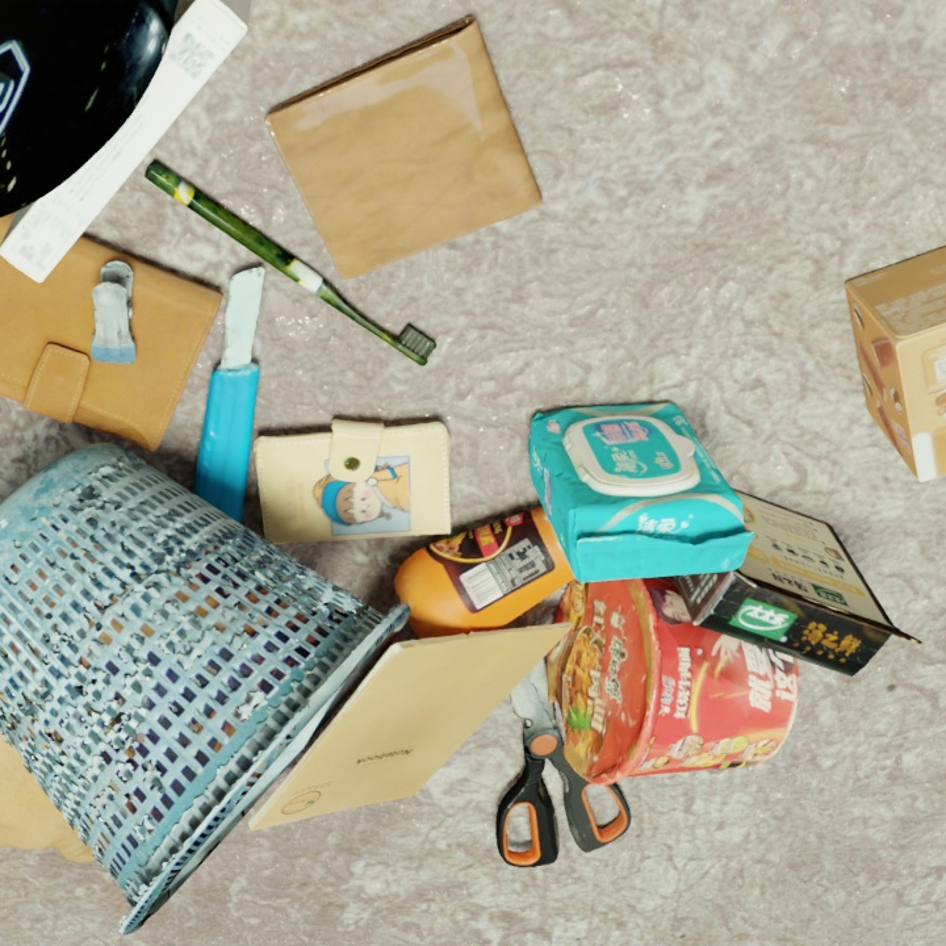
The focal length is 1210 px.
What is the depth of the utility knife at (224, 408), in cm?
69.7
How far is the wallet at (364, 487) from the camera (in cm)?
72.0
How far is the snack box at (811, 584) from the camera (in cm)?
70.2
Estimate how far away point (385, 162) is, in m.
0.603
